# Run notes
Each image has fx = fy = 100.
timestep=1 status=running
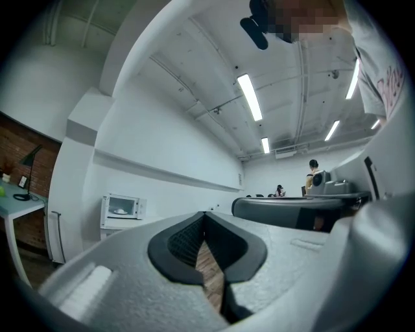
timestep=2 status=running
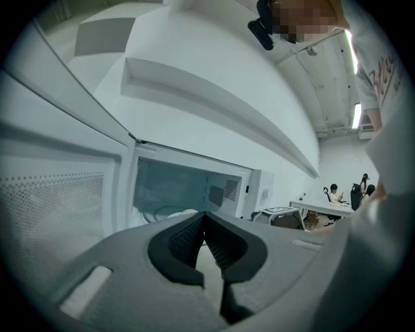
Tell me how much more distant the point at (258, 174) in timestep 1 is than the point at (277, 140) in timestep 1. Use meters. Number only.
1.02
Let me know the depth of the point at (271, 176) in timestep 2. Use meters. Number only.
0.31
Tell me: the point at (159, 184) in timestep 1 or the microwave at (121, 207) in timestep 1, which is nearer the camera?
microwave at (121, 207) in timestep 1
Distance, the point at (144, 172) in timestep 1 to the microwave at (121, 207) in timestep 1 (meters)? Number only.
0.68
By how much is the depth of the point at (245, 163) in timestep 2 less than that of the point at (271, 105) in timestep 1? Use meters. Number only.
1.48
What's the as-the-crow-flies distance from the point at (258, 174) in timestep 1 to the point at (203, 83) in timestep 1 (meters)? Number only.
4.68
